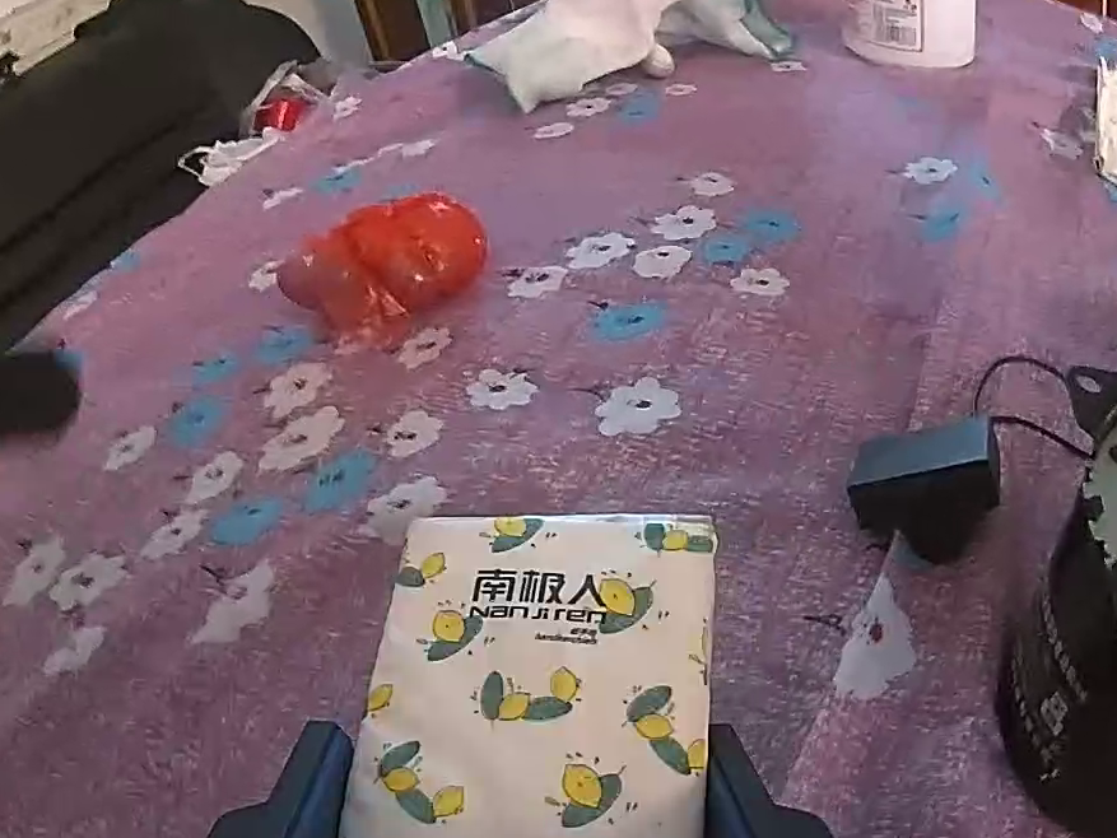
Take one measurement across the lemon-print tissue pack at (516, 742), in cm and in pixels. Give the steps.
Physical span ≈ 5.0 cm
Opposite edges: (360, 734), (706, 753)
Span in the image = √((706 - 360)² + (753 - 734)²) = 347 px
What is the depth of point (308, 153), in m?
0.393
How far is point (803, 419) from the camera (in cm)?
18.5
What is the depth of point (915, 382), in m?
0.184
